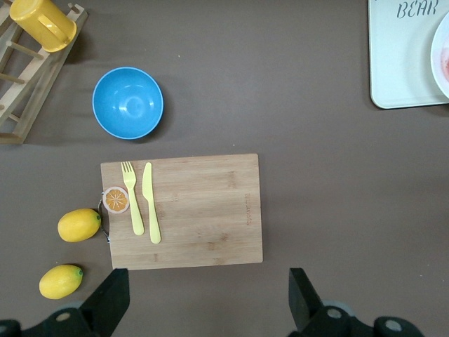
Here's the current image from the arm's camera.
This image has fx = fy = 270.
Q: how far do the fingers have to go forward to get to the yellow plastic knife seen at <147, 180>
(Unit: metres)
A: Around 0.403 m forward.
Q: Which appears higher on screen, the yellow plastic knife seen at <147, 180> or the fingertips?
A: In the photo, the yellow plastic knife seen at <147, 180> appears higher than the fingertips.
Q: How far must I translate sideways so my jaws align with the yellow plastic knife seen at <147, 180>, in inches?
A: It's 6.1 in to the left.
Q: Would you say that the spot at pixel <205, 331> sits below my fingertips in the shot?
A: Yes.
